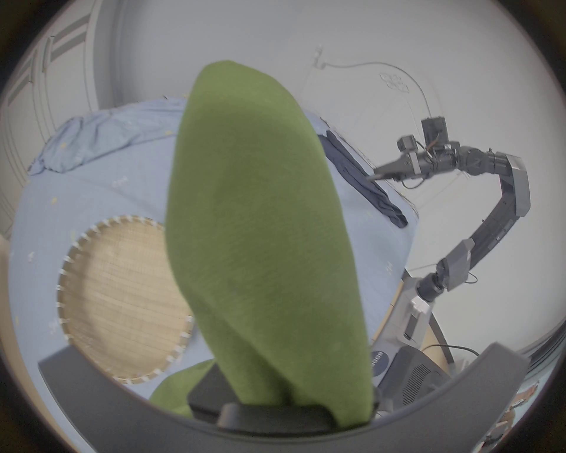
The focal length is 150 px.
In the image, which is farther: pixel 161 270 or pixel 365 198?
pixel 365 198

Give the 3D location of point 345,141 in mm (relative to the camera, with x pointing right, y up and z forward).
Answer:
(478, 654, 1023)

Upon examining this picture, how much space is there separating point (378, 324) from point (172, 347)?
0.493 m

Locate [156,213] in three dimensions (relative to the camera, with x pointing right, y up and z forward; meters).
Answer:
(-0.302, 0.031, 0.297)

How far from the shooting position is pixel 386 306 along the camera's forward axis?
1.240ft

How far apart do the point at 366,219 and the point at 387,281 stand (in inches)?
9.97

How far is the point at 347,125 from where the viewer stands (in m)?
0.975

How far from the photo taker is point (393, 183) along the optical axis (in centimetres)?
87.8

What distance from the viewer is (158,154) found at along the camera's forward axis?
15.21 inches

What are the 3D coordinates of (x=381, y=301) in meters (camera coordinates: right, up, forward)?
(0.299, -0.227, 0.383)

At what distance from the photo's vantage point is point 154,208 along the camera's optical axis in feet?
0.986

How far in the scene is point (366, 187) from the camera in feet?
2.235

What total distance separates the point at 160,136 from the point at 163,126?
0.173ft

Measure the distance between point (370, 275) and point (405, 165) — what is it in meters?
0.328

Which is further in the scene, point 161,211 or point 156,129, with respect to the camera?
point 156,129

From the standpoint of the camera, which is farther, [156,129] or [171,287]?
[156,129]

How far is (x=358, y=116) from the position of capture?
88.1cm

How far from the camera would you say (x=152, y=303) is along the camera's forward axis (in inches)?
8.24

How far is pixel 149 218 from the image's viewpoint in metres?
0.285

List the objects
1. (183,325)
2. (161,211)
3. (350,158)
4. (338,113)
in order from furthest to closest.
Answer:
(338,113), (350,158), (161,211), (183,325)

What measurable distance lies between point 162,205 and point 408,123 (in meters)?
1.278

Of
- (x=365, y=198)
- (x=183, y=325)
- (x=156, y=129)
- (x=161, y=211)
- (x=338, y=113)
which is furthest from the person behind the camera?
(x=338, y=113)

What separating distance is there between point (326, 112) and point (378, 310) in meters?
1.375
